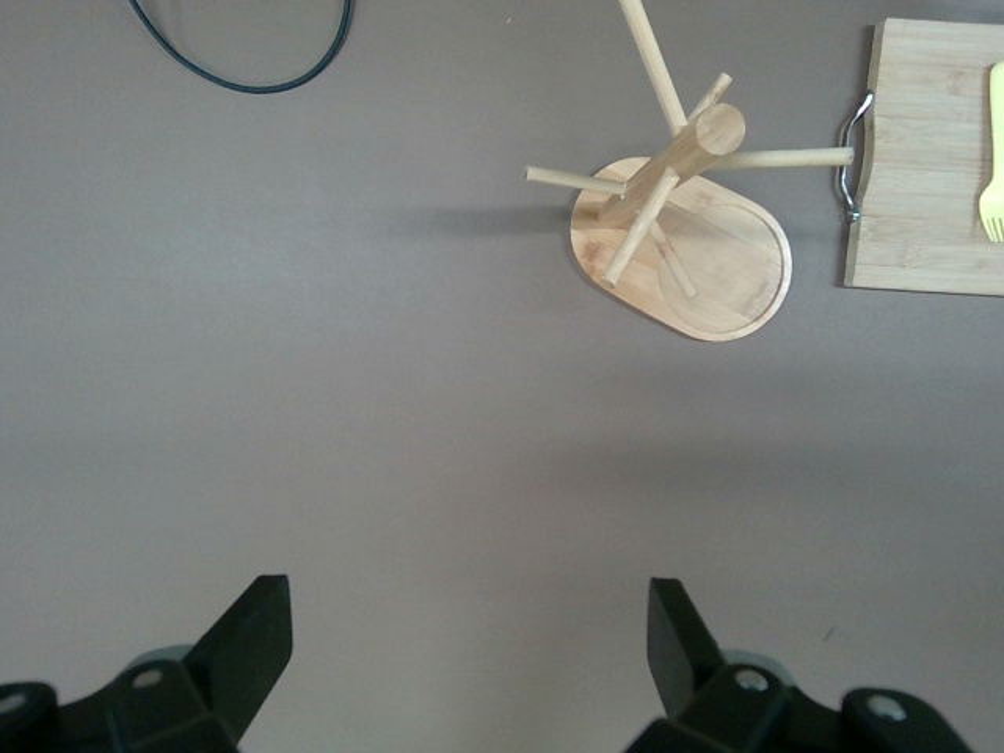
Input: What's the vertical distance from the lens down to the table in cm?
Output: The camera is at 58.8 cm.
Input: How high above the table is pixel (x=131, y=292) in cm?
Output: It's 0.0 cm up.
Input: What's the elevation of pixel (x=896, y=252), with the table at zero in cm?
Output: Its height is 1.6 cm.
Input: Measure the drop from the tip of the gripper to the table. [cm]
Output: The drop is 43.2 cm.
